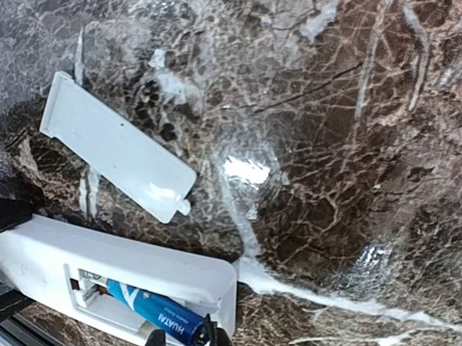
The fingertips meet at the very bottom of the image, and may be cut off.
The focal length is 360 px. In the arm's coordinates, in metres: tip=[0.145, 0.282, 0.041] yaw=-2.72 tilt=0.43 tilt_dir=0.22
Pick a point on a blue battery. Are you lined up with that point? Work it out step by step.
Blue battery: at (186, 325)
Going straight down, the gripper lands at: (205, 315)
Error right in the picture ~ -0.003 m
Error up in the picture ~ 0.001 m
Picture right, in the arm's axes = (cos(yaw), sin(yaw)) = (cos(-2.72), sin(-2.72)) = (-0.912, -0.409)
Picture up, in the arm's axes = (-sin(yaw), cos(yaw)) = (0.409, -0.912)
Move = error right * picture right + error up * picture up = -0.003 * (-0.912, -0.409) + 0.001 * (0.409, -0.912) = (0.003, 0.000) m
Goal = tip + move = (0.145, 0.282) + (0.003, 0.000) = (0.148, 0.282) m
Distance to move = sqrt(0.003**2 + 0.000**2) = 0.003 m
Lined up (within 0.02 m)? 0.003 < 0.02, so yes
